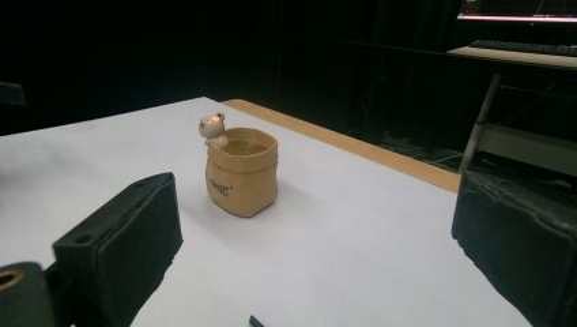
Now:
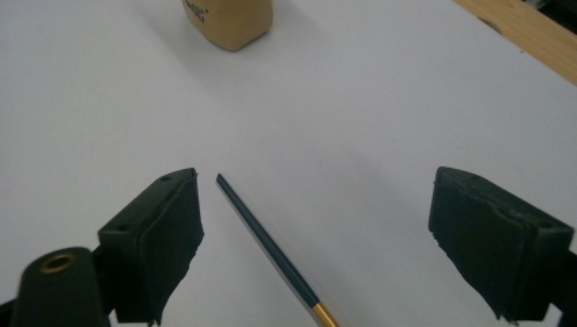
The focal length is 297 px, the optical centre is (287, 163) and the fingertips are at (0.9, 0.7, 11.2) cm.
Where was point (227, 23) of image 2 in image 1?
[246, 196]
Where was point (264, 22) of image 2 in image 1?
[272, 194]
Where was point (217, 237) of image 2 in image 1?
out of view
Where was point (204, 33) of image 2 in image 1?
[224, 206]
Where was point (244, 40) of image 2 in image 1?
[257, 208]
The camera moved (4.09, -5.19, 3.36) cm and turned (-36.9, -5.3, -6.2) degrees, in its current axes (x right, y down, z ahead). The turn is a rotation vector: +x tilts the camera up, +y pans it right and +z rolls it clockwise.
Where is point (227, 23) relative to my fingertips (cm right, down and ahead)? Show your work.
Match in image 1: (246, 196)
Lens distortion: small
Without the rotation = (246, 196) rotated by (36.9, 5.3, 6.2) degrees = (278, -16)
Parallax in x = 278 − 227 = 51 px
Pixels from centre = 278 − 287 = -9 px
Depth = (focal length × move right − pixels from centre × move ahead) ÷ parallax = (297 × 4.09 − (-9) × 3.36) ÷ 51 = (1214.73 − (-30.24)) ÷ 51 = 1244.97 ÷ 51 = 24.4 cm
Right of the camera = (x − centre x) × depth ÷ focal length = (227 − 287) × 24.4 ÷ 297 = -4.9 cm
Down from the camera = (y − centre y) × depth ÷ focal length = (23 − 163) × 24.4 ÷ 297 = -11.5 cm
From the fingertips = (right, down, depth) − fingertips = (-4.9, -11.5, 24.4) − (0.9, 0.7, 11.2) = (-5.8, -12.2, 13.2) cm
Is that point where the fingertips would close? no
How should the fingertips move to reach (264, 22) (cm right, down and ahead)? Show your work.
Match in image 1: (272, 194)
Lens distortion: small
Without the rotation = (272, 194) rotated by (36.9, 5.3, 6.2) degrees = (308, -15)
Parallax in x = 308 − 264 = 44 px
Pixels from centre = 308 − 287 = 21 px
Depth = (focal length × move right − pixels from centre × move ahead) ÷ parallax = (297 × 4.09 − 21 × 3.36) ÷ 44 = (1214.73 − 70.56) ÷ 44 = 1144.17 ÷ 44 = 26.0 cm
Right of the camera = (x − centre x) × depth ÷ focal length = (264 − 287) × 26.0 ÷ 297 = -2.0 cm
Down from the camera = (y − centre y) × depth ÷ focal length = (22 − 163) × 26.0 ÷ 297 = -12.3 cm
From the fingertips = (right, down, depth) − fingertips = (-2.0, -12.3, 26.0) − (0.9, 0.7, 11.2) = (-2.9, -13.0, 14.8) cm
Is that point where the fingertips would close? no
